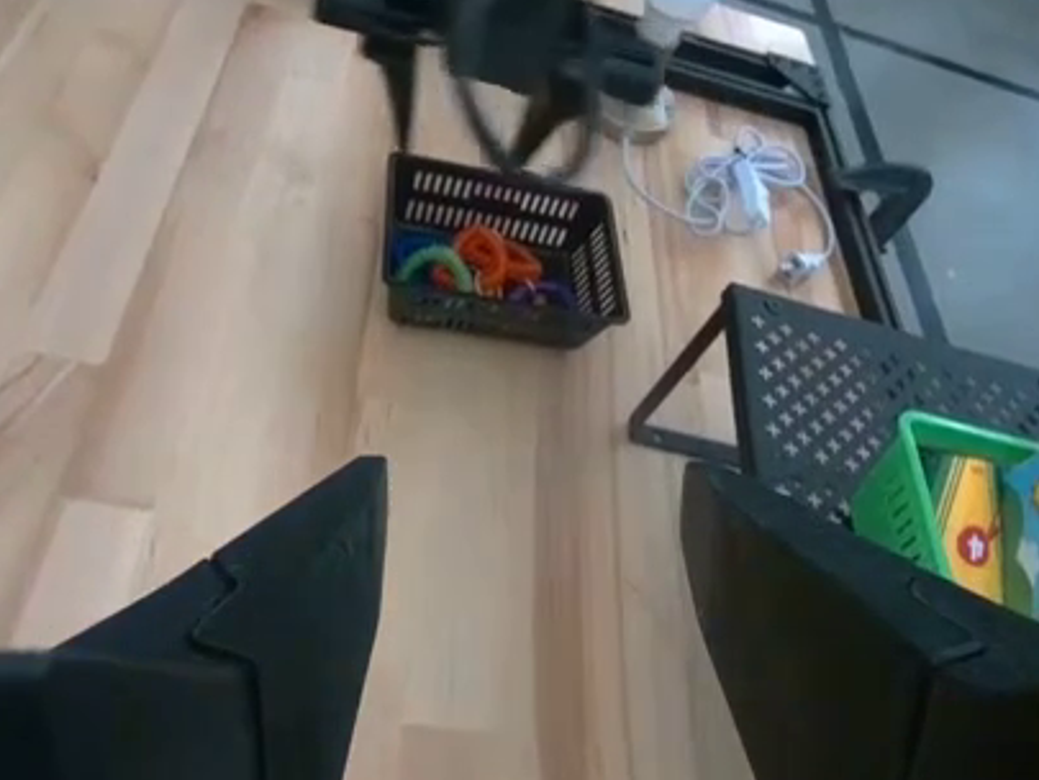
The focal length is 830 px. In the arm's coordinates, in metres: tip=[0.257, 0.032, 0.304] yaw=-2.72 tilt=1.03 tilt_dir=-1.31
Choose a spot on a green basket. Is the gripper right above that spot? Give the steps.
Green basket: at (894, 511)
Spot straight below the gripper: below the picture
Error right in the picture ≈ 0.202 m
Error up in the picture ≈ 0.097 m
Picture right, in the arm's axes = (cos(yaw), sin(yaw)) = (cos(-2.72), sin(-2.72)) = (-0.912, -0.409)
Picture up, in the arm's axes = (-sin(yaw), cos(yaw)) = (0.409, -0.912)
Move = error right × picture right + error up × picture up = 0.202 × (-0.912, -0.409) + 0.097 × (0.409, -0.912) = (-0.145, -0.171) m
New position = tip + move = (0.257, 0.032) + (-0.145, -0.171) = (0.112, -0.139) m
Distance to move = √((-0.145)² + (-0.171)²) = 0.224 m
Lined up (within 0.02 m)? 0.224 ≥ 0.02, so no
